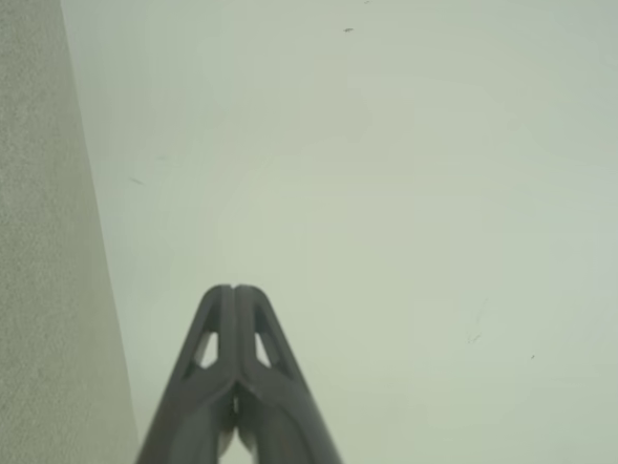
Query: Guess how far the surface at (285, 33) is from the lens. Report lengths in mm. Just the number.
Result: 553
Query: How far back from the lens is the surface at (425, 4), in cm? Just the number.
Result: 56.1
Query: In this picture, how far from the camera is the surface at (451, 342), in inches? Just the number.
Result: 32.7
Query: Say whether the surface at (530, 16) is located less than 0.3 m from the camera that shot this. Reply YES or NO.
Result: NO
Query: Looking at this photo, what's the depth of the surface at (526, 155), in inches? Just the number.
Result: 26.5
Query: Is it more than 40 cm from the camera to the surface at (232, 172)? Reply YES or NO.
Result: YES
